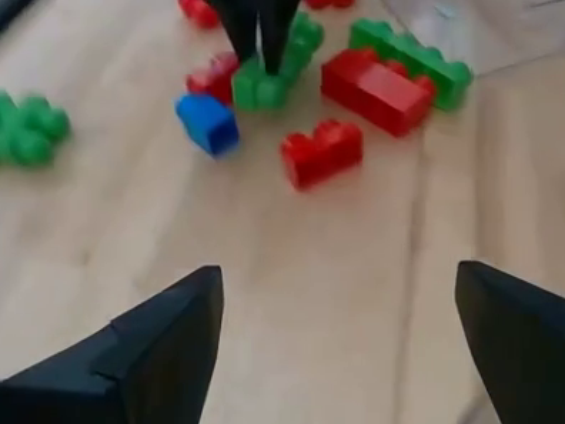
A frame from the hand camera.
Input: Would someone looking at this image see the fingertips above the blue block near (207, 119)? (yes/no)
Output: No.
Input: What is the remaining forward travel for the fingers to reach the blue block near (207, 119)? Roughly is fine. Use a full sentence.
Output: Looking down the gripper's axis, the fingertips are behind the blue block near (207, 119) by 30 cm.
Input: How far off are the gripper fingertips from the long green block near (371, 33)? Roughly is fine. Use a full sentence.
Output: The long green block near (371, 33) lies roughly 40 cm from the fingertips.
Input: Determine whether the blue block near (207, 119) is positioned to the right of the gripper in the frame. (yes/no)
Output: no
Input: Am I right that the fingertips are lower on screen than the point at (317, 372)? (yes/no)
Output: No.
